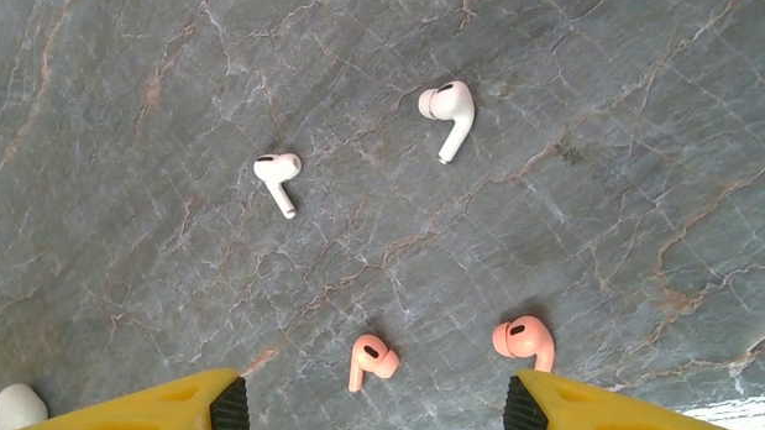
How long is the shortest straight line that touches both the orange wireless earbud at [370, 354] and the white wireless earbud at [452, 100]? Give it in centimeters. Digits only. 8.4
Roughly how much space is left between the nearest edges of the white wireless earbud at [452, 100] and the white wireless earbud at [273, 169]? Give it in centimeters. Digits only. 6.7
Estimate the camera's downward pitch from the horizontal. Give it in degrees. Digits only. 63
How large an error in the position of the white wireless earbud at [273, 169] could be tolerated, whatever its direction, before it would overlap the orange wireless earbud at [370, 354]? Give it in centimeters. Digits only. 6.6
